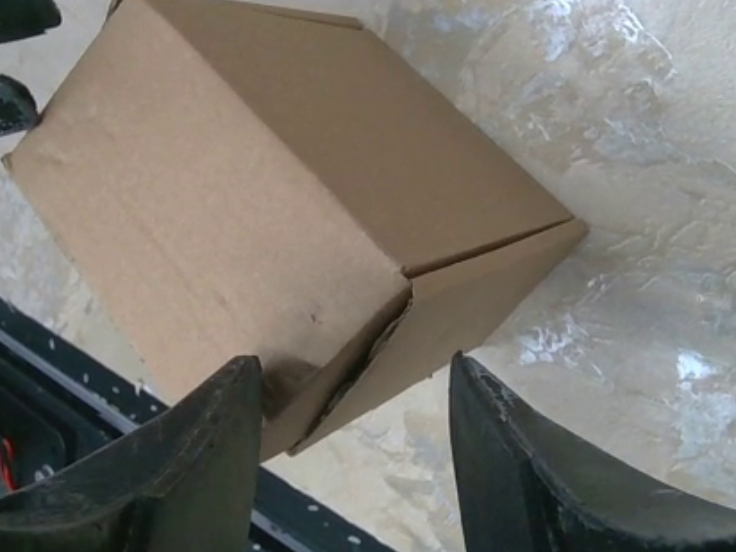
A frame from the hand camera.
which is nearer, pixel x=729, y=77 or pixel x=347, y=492 pixel x=729, y=77
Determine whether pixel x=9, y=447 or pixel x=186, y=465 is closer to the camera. pixel x=186, y=465
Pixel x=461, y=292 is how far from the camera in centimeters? 16 cm
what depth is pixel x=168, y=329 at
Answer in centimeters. 16 cm
